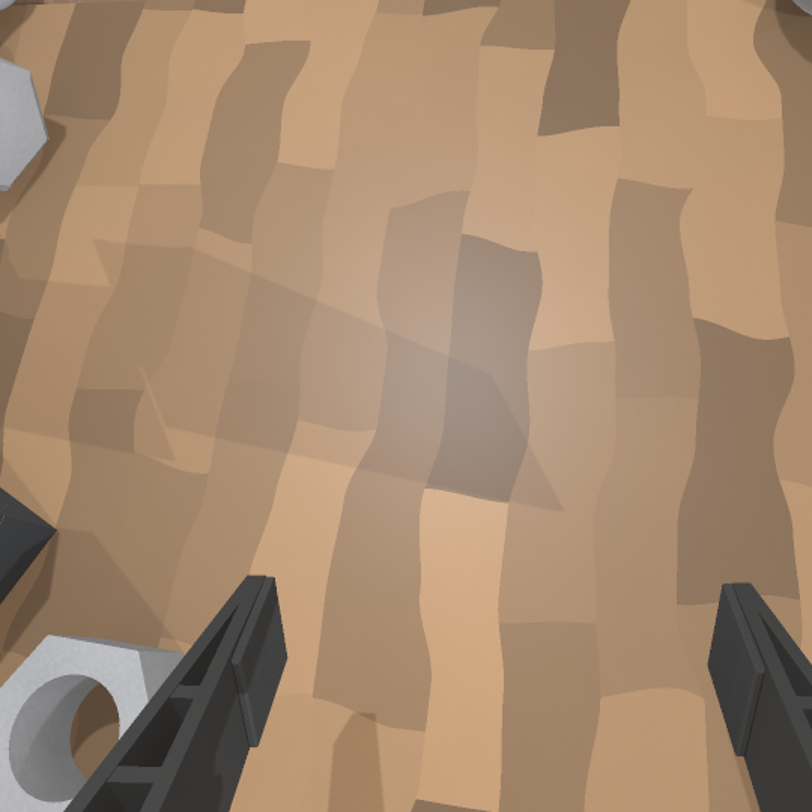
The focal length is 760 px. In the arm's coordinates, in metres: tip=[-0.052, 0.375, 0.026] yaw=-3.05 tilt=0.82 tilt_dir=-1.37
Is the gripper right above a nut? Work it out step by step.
Nut: at (47, 712)
Where the gripper would land if it went straight down: (514, 631)
Offset right in the image ≈ -0.088 m
Offset up in the image ≈ -0.016 m
Image right, in the arm's axes = (cos(yaw), sin(yaw)) = (cos(-3.05), sin(-3.05)) = (-0.996, -0.091)
Image up, in the arm's axes = (-sin(yaw), cos(yaw)) = (0.091, -0.996)
Move = offset right · image right + offset up · image up = -0.088 · (-0.996, -0.091) + (-0.016) · (0.091, -0.996) = (0.086, 0.024) m
Goal = tip + move = (-0.052, 0.375) + (0.086, 0.024) = (0.034, 0.399) m
Distance to move = √(0.086² + 0.024²) = 0.089 m
Lined up (within 0.02 m)? 0.089 ≥ 0.02, so no
